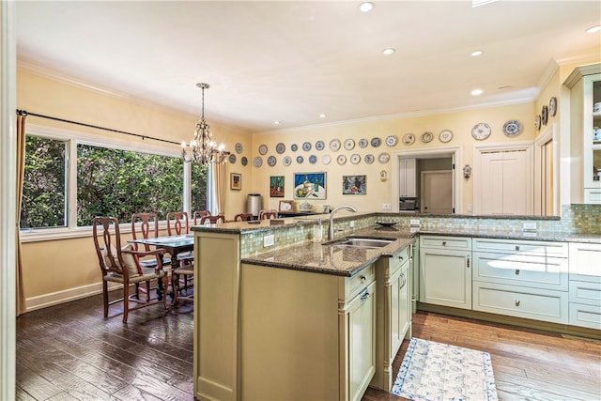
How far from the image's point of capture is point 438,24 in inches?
104

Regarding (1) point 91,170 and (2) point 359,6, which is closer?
(2) point 359,6

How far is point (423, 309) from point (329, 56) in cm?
305

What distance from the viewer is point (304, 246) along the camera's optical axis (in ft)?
8.01

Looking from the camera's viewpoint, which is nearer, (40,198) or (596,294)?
(596,294)

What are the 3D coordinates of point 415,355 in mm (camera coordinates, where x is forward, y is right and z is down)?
(2555, 965, 1300)

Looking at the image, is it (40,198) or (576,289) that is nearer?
(576,289)

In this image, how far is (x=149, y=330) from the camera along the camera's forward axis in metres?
2.98

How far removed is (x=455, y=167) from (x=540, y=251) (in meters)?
2.29

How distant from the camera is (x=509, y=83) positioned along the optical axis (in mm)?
3990

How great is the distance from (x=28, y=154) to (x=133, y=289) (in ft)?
7.20

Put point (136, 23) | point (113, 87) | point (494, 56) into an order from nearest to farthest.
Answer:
point (136, 23) < point (494, 56) < point (113, 87)

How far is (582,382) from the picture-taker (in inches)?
85.4

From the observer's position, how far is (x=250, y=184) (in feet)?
22.9

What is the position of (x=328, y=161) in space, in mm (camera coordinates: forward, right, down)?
(6172, 561, -780)

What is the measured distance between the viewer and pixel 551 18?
2559 millimetres

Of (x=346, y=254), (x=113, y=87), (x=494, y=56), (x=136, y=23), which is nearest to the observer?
(x=346, y=254)

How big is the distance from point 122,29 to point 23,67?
5.52ft

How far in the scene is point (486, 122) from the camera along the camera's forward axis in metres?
4.82

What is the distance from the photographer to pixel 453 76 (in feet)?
12.4

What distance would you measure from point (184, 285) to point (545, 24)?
5.03 meters

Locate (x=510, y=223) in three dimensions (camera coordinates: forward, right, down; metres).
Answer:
(3.58, 2.47, 0.27)

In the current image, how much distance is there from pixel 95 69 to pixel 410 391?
14.7 feet
